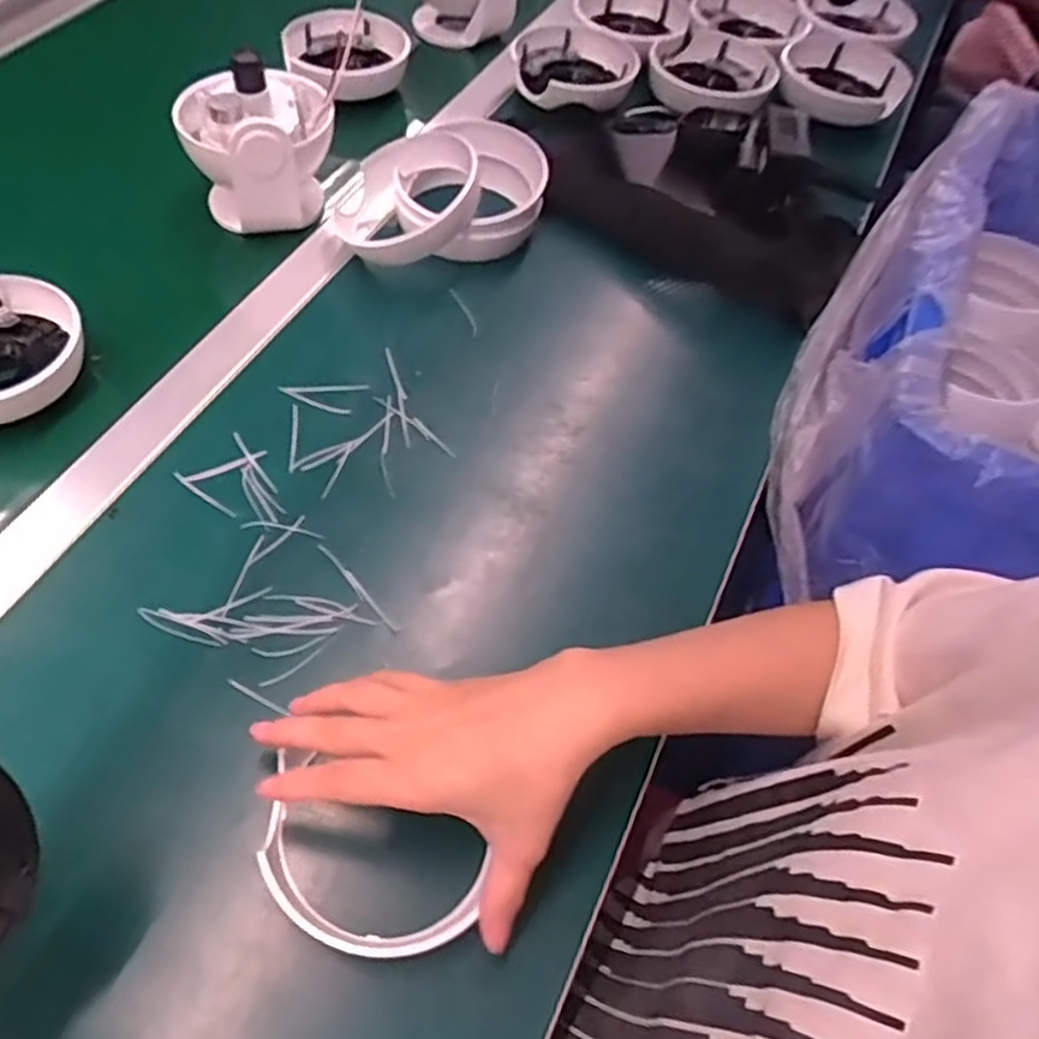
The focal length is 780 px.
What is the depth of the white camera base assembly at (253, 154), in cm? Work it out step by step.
Opposite edges: (251, 50), (251, 235)
Real size ≈ 14.0 cm
Size in the image = 235 - 50 = 185 px
Depth = focal length × real size / size in the image = 780 × 14.0 / 185 = 59.0 cm
